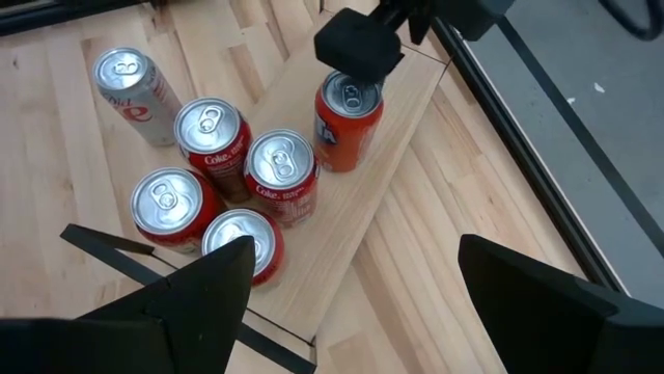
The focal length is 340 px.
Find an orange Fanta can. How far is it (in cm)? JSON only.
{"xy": [342, 119], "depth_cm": 30.0}
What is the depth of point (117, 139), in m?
0.454
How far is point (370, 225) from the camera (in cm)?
43.8
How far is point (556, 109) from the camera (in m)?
1.526
